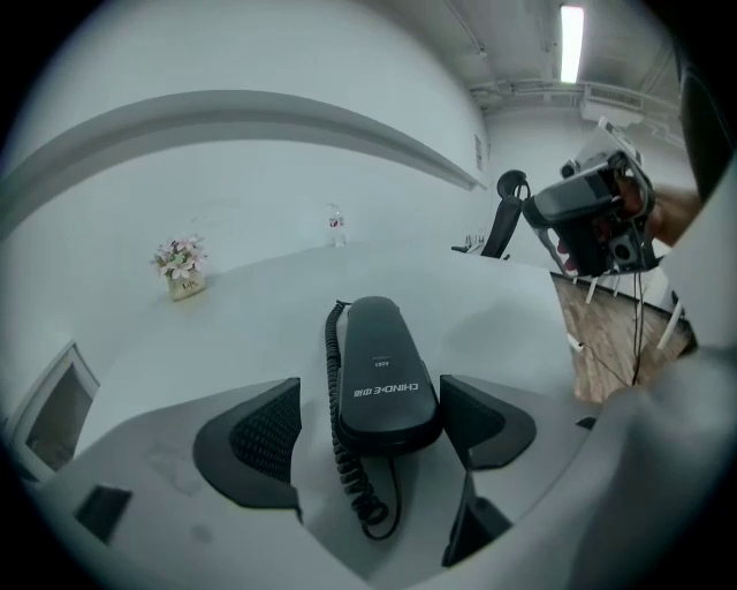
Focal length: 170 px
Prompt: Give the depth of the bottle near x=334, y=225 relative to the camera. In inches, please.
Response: 31.3 inches.

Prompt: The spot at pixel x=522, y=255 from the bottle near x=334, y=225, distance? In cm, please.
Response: 341.1 centimetres.

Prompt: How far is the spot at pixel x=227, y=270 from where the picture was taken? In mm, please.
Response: 621 millimetres.

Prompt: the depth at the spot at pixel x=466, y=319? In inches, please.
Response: 9.0 inches.

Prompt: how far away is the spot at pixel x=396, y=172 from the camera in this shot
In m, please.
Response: 1.148 metres.

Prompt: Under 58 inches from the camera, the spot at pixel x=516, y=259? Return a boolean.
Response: False

